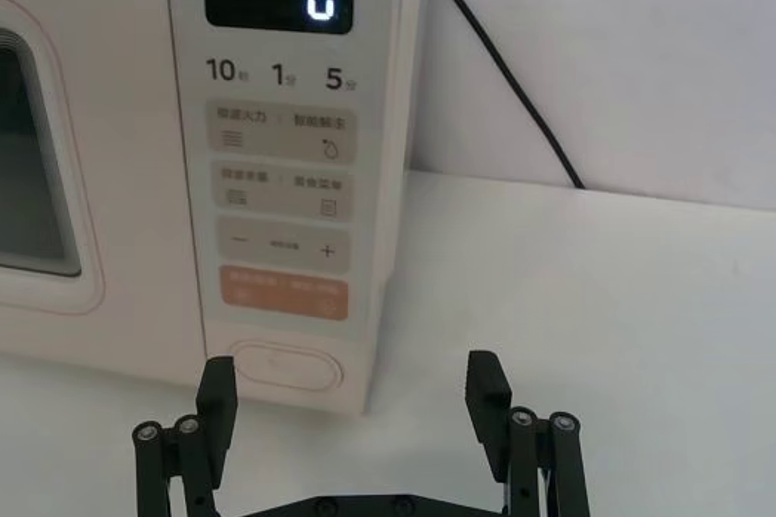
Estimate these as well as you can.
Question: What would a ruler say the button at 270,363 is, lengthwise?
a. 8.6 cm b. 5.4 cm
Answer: b

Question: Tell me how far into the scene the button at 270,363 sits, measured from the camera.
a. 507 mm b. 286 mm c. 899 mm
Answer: b

